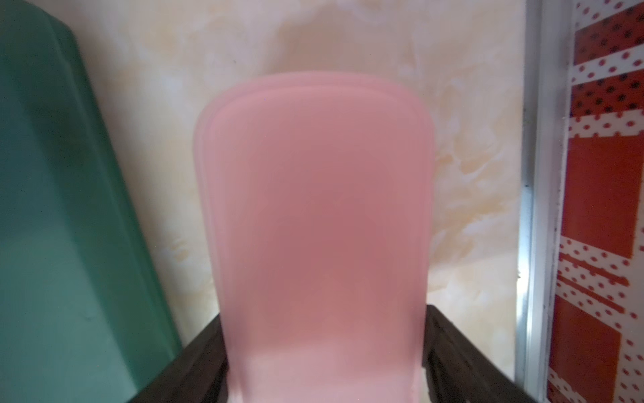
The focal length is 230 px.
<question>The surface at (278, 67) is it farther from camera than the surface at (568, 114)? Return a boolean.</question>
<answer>False</answer>
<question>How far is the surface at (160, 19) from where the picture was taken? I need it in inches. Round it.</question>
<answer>Roughly 3 inches.</answer>
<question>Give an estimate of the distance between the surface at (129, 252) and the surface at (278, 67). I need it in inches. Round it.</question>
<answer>Roughly 4 inches.</answer>
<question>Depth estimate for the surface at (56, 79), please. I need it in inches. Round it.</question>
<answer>Roughly 3 inches.</answer>
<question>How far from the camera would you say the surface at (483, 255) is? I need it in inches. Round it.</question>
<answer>Roughly 4 inches.</answer>
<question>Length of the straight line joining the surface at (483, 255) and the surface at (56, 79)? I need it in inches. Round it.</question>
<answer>Roughly 7 inches.</answer>
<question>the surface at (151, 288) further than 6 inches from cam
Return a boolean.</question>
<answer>False</answer>
